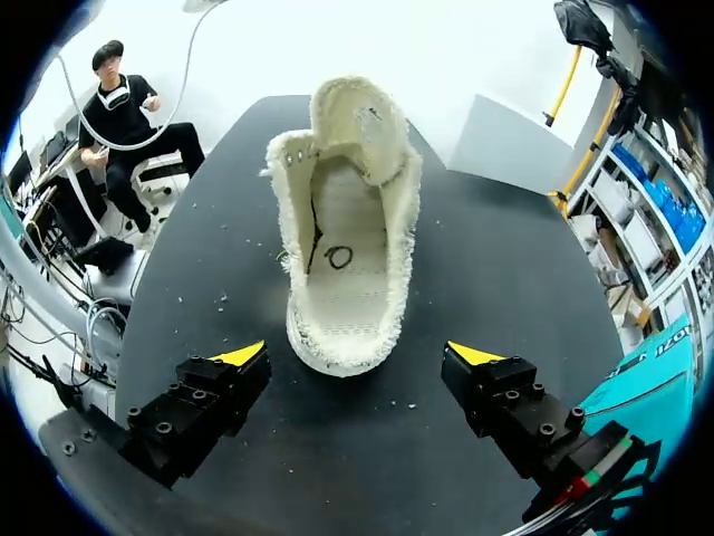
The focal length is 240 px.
(1) I'm wondering whether the shoe seen at [330, 246] is less wide than 5 cm.
Solution: No.
(2) How far off is the insole seen at [348, 295] from the shoe seen at [330, 246]? Tell me briefly.
Solution: Best guess: 5 cm.
(3) i need the depth for the shoe seen at [330, 246]
Tell me briefly.
Solution: Around 20 cm.
